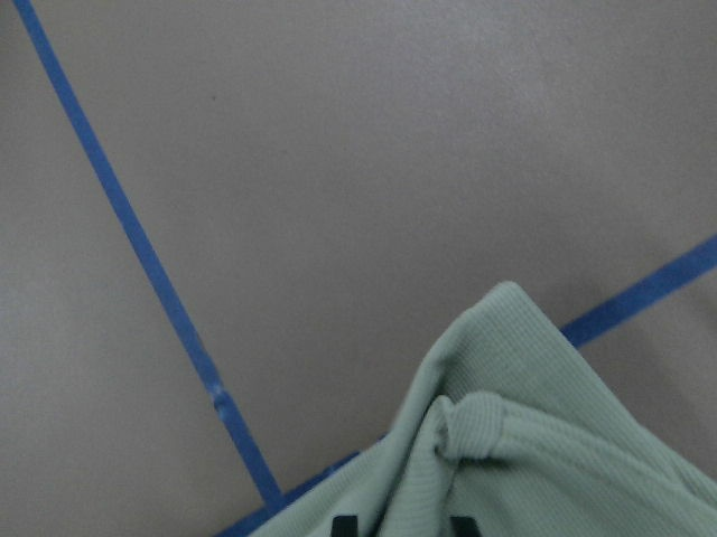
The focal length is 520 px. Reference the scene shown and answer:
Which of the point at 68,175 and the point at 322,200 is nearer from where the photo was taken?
the point at 322,200

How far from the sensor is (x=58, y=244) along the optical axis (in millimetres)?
277

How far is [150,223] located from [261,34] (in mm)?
109

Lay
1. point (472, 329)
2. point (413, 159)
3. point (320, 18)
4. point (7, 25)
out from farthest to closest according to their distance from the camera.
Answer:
1. point (7, 25)
2. point (320, 18)
3. point (413, 159)
4. point (472, 329)

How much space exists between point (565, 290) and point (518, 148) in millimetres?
61

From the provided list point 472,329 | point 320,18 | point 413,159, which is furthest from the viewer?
point 320,18

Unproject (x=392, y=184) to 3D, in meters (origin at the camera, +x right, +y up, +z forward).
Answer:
(0.014, 0.036, 0.226)

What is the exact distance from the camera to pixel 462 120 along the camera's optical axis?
0.721 ft

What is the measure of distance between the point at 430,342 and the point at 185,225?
0.133m

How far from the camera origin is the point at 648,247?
7.62 inches

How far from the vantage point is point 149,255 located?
0.262m

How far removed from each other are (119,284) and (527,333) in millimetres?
198

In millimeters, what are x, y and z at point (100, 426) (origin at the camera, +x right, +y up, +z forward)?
(-129, -79, 257)

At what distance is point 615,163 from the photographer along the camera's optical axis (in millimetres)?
200

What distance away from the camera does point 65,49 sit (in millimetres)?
291

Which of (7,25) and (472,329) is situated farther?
(7,25)

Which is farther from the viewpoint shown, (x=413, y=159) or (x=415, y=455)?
(x=413, y=159)

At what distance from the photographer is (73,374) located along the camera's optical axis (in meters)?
0.265

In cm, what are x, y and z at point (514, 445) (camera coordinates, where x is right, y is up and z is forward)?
(5.5, -6.4, 18.6)

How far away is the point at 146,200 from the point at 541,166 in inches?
7.46

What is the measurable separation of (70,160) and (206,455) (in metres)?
0.175

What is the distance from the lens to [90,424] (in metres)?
0.258

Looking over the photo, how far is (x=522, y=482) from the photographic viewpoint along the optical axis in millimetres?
188
